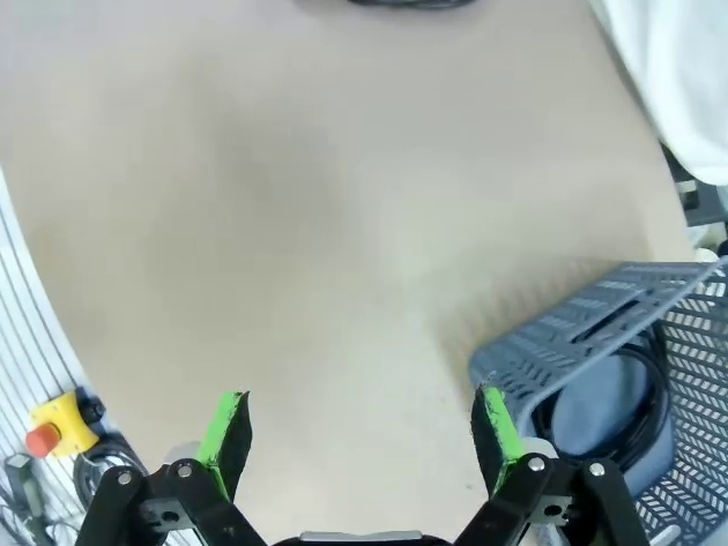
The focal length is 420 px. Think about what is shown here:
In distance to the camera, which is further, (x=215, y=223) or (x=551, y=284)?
(x=551, y=284)

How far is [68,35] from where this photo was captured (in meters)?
0.281

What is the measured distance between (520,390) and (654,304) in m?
0.110

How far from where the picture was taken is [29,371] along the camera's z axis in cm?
44.4

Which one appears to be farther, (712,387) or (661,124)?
(661,124)

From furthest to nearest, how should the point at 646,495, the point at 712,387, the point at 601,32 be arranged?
the point at 646,495 → the point at 601,32 → the point at 712,387

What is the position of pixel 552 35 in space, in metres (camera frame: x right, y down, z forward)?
(0.176, -0.224, 0.320)

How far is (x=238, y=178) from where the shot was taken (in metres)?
0.312

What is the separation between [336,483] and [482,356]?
0.170 meters

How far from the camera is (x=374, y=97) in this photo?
0.314 meters

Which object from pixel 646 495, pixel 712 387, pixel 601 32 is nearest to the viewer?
pixel 712 387

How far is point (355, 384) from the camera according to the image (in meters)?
0.334

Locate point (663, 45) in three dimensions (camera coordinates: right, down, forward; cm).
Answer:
(27.5, -21.2, 27.1)

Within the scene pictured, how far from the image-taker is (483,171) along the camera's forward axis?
0.327 m

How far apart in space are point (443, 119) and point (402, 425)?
257mm

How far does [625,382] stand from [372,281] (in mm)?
277

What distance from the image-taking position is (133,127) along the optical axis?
299 millimetres

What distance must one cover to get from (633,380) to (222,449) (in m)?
0.404

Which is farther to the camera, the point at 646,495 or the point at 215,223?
the point at 646,495

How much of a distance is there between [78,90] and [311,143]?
22.8 cm

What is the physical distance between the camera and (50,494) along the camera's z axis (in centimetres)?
45.7

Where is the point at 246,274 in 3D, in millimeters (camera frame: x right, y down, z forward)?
(-92, 1, 319)

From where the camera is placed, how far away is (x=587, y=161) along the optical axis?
0.333 meters
